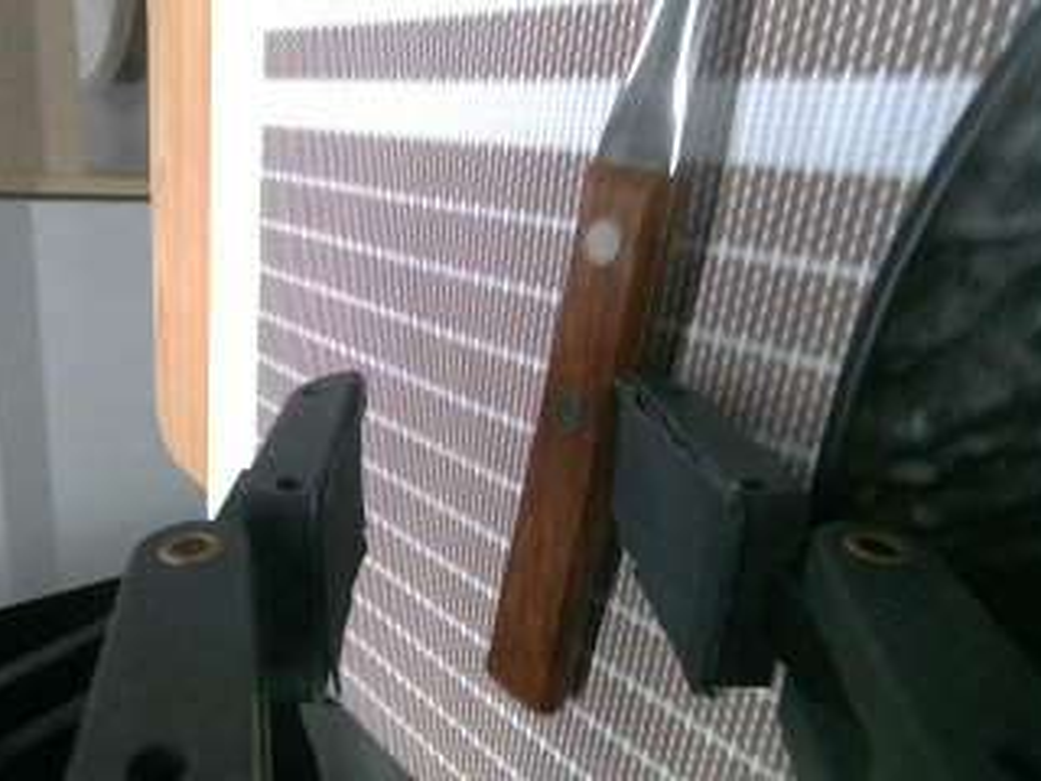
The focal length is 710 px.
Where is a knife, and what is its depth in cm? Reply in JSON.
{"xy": [619, 261], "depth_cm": 10.5}
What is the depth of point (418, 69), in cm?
14.2
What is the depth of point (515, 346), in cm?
13.4
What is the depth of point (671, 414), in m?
0.081
